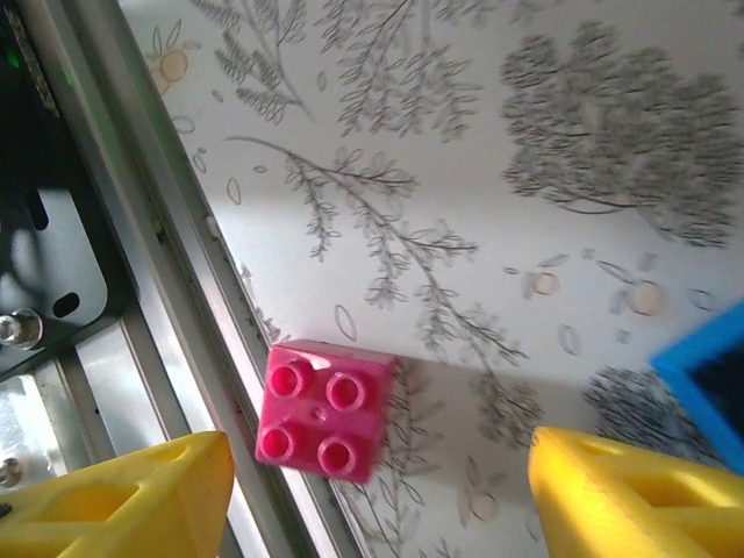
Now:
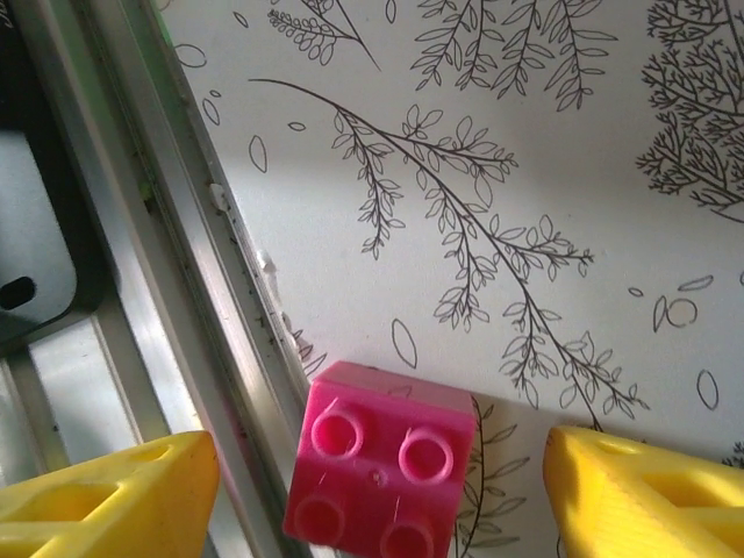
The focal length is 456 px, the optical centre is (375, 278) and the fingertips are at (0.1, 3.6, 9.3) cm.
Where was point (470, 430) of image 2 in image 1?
[379, 373]
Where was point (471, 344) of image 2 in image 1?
[394, 319]
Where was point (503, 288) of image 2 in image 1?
[414, 276]
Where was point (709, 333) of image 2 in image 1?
[567, 297]
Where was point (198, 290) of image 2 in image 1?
[199, 298]
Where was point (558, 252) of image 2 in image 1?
[452, 246]
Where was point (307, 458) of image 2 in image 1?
[267, 400]
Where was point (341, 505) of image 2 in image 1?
[289, 431]
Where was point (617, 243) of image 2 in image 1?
[494, 235]
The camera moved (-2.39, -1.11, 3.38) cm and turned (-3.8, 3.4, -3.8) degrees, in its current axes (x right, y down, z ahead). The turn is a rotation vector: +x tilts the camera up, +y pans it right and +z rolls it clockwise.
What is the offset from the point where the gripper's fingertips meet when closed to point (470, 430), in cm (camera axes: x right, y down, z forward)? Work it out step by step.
Same point in image 1: (379, 373)
Lens distortion: small
Corrected for the turn = (379, 373) rotated by (3.8, -3.4, 3.8) degrees = (347, 341)
Parallax in x = 347 - 470 = -123 px
Pixels from centre = 347 - 375 = -28 px
Depth = (focal length · move right - pixels from centre · move ahead) / parallax = (456 · (-2.39) - (-28) · 3.38) / (-123) = (-1089.84 - (-94.64)) / (-123) = -995.2 / (-123) = 8.1 cm
Right of the camera = (x - centre x) · depth / focal length = (470 - 375) · 8.1 / 456 = 1.7 cm
Down from the camera = (y - centre y) · depth / focal length = (430 - 278) · 8.1 / 456 = 2.7 cm
From the fingertips = (right, down, depth) - fingertips = (1.7, 2.7, 8.1) - (0.1, 3.6, 9.3) = (1.6, -0.9, -1.2) cm
Would closing now pinch that exact spot? maybe
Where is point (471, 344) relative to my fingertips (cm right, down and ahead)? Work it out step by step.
Same point in image 1: (394, 319)
Lens distortion: small
Corrected for the turn = (394, 319) rotated by (3.8, -3.4, 3.8) degrees = (365, 289)
Parallax in x = 365 - 471 = -106 px
Pixels from centre = 365 - 375 = -10 px
Depth = (focal length · move right - pixels from centre · move ahead) / parallax = (456 · (-2.39) - (-10) · 3.38) / (-106) = (-1089.84 - (-33.8)) / (-106) = -1056.04 / (-106) = 10.0 cm
Right of the camera = (x - centre x) · depth / focal length = (471 - 375) · 10.0 / 456 = 2.1 cm
Down from the camera = (y - centre y) · depth / focal length = (344 - 278) · 10.0 / 456 = 1.4 cm
From the fingertips = (right, down, depth) - fingertips = (2.1, 1.4, 10.0) - (0.1, 3.6, 9.3) = (2.0, -2.2, 0.7) cm
Would closing now pinch that exact spot? maybe
